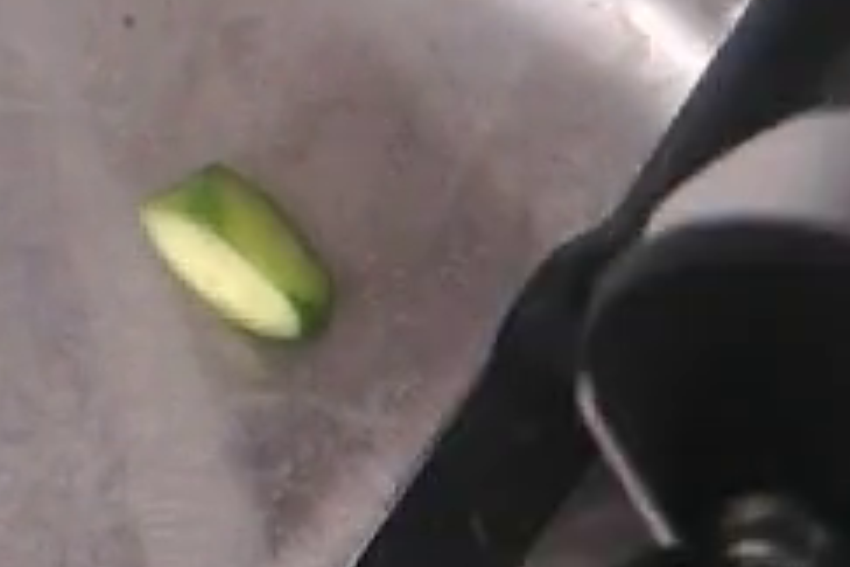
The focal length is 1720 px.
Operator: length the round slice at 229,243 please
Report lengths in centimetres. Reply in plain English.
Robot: The actual length of the round slice at 229,243 is close to 3 centimetres.
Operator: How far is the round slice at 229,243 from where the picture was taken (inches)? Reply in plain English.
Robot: Along the camera's viewing axis, the round slice at 229,243 is 9 inches out.
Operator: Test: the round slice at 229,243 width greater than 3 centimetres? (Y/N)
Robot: N
